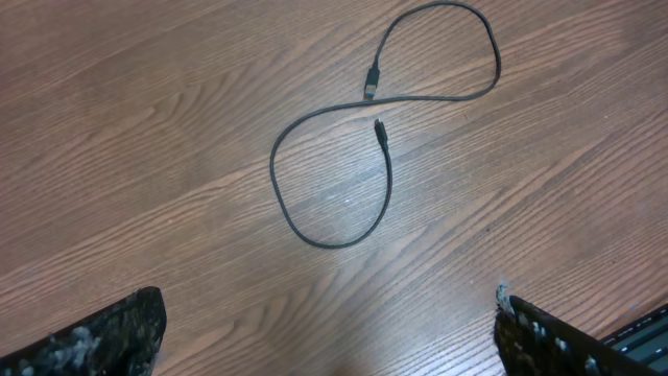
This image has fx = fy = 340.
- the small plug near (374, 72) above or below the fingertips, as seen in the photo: above
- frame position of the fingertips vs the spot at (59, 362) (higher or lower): higher
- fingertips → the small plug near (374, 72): 15 inches
